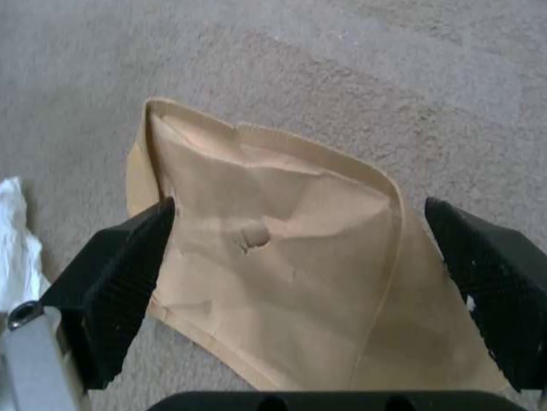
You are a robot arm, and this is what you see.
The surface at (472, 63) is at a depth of 8.7 in.
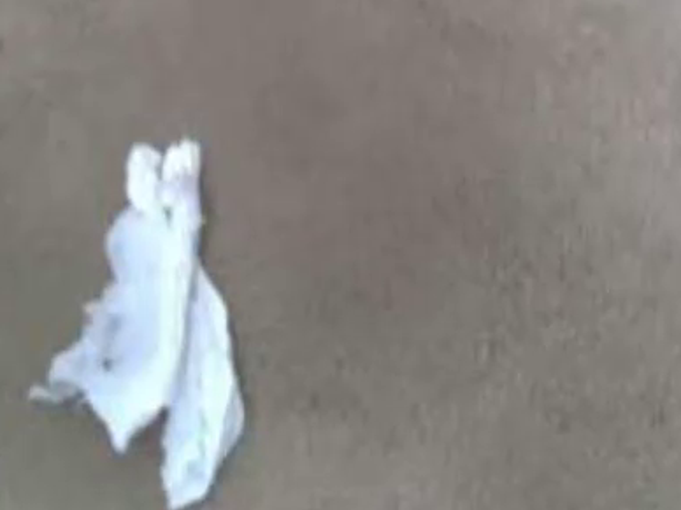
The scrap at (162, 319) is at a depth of 13.0 in.
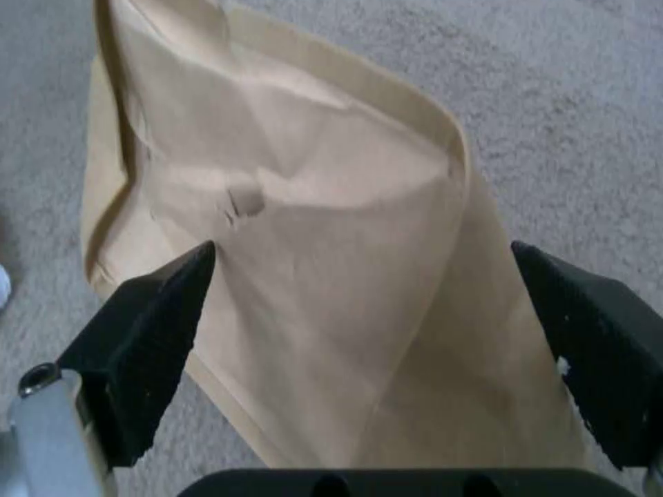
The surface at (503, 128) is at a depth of 6.7 in.
